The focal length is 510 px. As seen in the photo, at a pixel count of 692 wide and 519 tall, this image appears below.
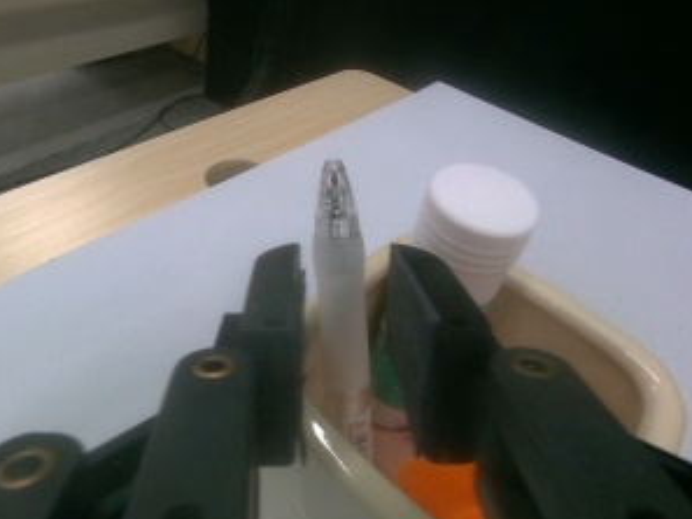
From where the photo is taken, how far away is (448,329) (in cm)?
7.6

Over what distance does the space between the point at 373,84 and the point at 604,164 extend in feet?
0.769

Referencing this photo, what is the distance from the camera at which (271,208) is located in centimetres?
32.5

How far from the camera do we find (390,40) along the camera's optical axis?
1064 mm

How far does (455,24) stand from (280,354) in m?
0.961

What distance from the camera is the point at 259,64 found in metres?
1.468

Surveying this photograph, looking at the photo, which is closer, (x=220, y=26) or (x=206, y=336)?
(x=206, y=336)

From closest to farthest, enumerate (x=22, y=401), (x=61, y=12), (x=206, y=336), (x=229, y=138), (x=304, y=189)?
1. (x=22, y=401)
2. (x=206, y=336)
3. (x=304, y=189)
4. (x=229, y=138)
5. (x=61, y=12)

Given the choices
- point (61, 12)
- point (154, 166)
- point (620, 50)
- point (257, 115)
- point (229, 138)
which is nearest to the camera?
point (154, 166)

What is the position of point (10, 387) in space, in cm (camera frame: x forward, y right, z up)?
(20.4, -14.5, -5.6)

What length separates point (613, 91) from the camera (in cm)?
74.1

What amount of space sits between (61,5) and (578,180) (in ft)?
4.578

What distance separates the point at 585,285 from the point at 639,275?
4.3cm

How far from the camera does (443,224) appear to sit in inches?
4.45

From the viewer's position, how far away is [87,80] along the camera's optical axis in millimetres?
1778

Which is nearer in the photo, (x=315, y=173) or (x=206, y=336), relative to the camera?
(x=206, y=336)

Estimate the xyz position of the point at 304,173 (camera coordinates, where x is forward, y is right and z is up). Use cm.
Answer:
(35.9, -3.1, 6.1)

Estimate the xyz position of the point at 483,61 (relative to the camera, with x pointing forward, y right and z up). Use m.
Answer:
(0.885, 0.232, 0.338)

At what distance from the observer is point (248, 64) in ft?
4.930

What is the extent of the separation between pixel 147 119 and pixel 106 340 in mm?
1633

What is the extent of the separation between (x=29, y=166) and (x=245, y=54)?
71.7cm

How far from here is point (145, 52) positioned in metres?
2.002
